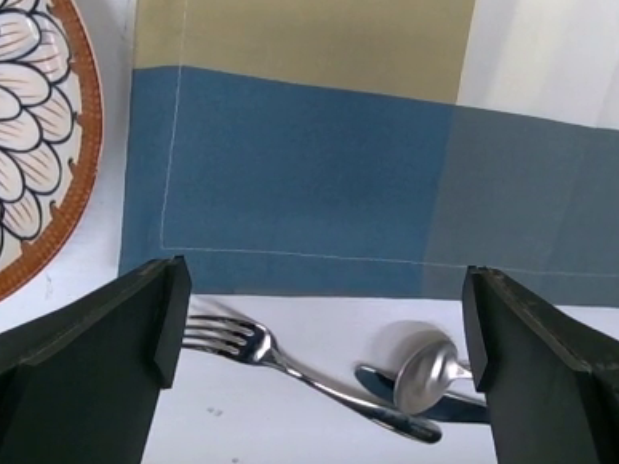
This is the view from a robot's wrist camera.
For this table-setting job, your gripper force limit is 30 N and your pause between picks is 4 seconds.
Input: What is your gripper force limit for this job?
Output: 30 N
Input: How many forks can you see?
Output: I can see one fork.
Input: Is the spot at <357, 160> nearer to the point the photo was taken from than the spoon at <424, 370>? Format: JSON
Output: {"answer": true}
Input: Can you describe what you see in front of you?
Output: My gripper's two dark fingers are above a white surface with a fork, a spoon, a knife-like utensil, a color-blocked cloth and part of a patterned plate.
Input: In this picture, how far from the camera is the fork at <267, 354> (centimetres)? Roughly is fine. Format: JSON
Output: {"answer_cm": 36}
